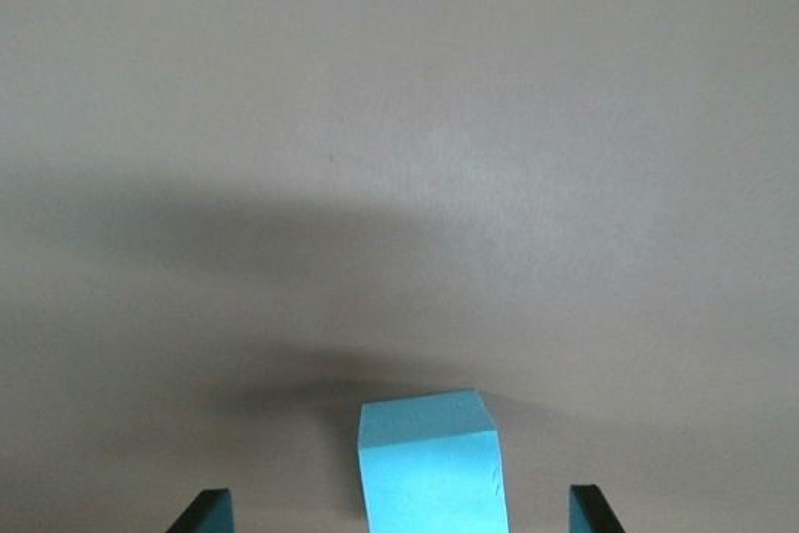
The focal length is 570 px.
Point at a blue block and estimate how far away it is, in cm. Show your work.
Location: (428, 449)
Opposite edges: (365, 493), (501, 475)
Size in pixels = sqrt((501 - 365)^2 + (493 - 475)^2) = 137 px
True size ≈ 5.7 cm
Depth = focal length * true size / size in pixels = 570 * 5.7 / 137 = 23.7 cm
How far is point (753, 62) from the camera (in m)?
0.286
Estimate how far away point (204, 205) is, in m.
0.271
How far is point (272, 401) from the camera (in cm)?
28.6
